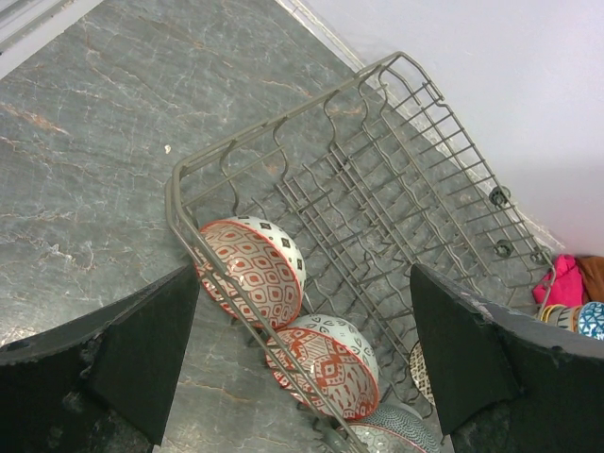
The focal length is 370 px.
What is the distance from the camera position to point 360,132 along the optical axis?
574 millimetres

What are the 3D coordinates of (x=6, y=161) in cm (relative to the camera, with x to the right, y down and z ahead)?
(-26.4, -5.6, 31.8)

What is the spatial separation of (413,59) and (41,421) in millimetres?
625

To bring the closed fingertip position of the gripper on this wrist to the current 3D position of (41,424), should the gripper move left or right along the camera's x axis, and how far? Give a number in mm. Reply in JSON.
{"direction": "left", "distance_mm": 48}

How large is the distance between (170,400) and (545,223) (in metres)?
0.842

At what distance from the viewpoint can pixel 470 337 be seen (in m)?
0.086

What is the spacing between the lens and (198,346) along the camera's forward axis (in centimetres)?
35.8

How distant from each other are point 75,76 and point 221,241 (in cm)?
22.5

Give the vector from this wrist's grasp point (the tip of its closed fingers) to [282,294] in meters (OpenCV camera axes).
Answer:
(-0.022, 0.048, 0.209)

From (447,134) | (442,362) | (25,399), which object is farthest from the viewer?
(447,134)

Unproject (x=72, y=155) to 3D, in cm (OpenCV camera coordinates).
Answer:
(-22.5, -6.7, 34.8)

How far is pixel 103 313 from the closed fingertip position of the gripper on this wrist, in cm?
7.3

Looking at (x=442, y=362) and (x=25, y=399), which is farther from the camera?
(x=442, y=362)

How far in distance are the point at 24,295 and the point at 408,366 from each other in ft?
1.422

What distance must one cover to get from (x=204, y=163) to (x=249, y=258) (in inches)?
4.92

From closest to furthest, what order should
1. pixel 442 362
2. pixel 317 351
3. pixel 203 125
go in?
pixel 442 362 < pixel 317 351 < pixel 203 125

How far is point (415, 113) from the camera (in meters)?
0.647

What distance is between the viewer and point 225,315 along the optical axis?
38.1 centimetres

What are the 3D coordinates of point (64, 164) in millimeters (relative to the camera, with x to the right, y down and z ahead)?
(-228, -57, 342)

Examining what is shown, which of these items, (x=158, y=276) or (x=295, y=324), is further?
(x=158, y=276)

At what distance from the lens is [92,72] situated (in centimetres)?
38.1

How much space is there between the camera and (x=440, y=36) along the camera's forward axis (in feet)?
1.749

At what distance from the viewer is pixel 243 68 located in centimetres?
49.0

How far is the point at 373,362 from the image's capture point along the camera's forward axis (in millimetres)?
327

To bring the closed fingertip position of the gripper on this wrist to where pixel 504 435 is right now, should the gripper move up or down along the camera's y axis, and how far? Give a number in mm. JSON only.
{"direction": "down", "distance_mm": 23}

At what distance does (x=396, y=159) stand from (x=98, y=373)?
22.65 inches

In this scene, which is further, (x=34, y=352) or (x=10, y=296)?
(x=10, y=296)
